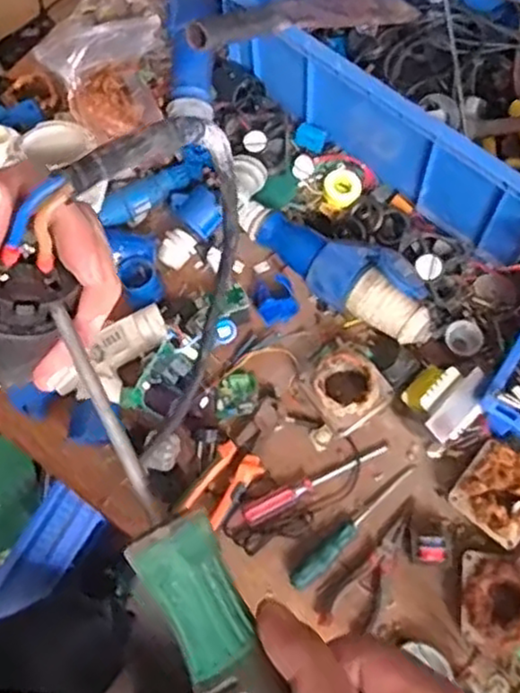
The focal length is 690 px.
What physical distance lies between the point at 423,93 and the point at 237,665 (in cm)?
81.2

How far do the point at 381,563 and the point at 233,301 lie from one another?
0.33m

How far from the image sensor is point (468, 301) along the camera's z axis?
0.84 meters

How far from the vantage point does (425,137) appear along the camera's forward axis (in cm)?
73.8

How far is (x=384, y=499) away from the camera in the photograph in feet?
2.57

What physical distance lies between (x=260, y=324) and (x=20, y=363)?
0.59m

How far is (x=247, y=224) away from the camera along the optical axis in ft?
2.80

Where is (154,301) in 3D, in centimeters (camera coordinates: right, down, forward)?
(-12.7, -5.6, 83.5)

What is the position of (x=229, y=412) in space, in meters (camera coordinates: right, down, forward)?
(-0.035, 0.074, 0.812)

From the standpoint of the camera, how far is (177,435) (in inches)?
31.17

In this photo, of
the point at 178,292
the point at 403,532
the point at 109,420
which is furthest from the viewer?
the point at 178,292

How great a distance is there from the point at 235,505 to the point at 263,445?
0.234 feet

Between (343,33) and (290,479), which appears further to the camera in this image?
(343,33)

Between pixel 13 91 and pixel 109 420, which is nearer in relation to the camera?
pixel 109 420

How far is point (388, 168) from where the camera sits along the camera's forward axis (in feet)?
2.88

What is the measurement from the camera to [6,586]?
1.12 metres

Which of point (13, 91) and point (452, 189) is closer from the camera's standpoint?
point (452, 189)

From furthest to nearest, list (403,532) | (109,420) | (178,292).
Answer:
(178,292), (403,532), (109,420)

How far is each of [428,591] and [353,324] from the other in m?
0.30

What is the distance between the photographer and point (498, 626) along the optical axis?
2.303ft

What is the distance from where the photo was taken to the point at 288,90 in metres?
0.88

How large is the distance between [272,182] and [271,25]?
19.8 centimetres

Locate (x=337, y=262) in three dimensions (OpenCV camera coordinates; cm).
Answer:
(8.9, -9.8, 78.6)
